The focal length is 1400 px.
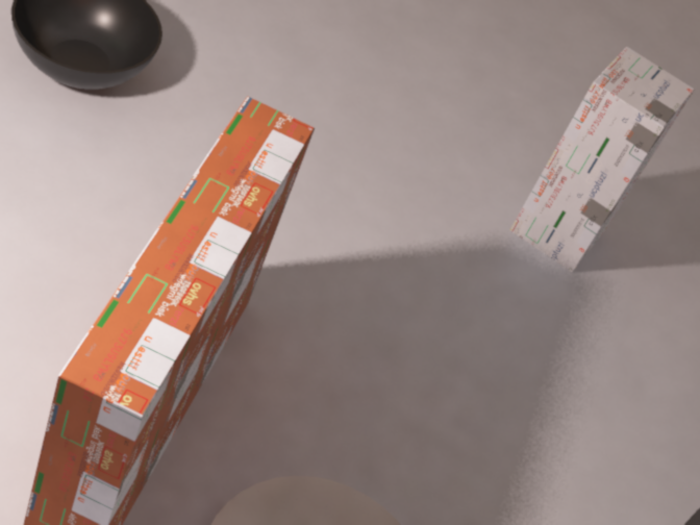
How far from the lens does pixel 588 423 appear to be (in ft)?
4.023

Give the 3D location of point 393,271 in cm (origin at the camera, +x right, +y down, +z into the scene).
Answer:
(3.9, 0.8, 127.7)

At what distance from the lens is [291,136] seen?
1.035 m

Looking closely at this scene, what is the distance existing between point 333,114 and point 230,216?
1.479 ft

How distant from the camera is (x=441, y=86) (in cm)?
147.3

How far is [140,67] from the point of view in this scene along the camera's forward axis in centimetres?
128.5

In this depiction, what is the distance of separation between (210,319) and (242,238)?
60mm

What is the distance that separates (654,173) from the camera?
1.482 metres

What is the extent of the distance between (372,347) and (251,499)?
211mm

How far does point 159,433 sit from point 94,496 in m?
0.087

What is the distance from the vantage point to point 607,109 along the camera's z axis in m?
1.226

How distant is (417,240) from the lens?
1313 millimetres

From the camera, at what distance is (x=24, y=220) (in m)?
1.188

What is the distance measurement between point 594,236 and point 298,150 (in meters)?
0.390

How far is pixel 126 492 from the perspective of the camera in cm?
94.8

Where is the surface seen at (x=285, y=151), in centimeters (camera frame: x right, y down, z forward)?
(-4.7, -8.1, 102.3)

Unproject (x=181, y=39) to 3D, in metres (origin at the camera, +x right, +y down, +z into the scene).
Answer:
(-0.169, -0.225, 1.402)

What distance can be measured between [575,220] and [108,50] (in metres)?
0.476
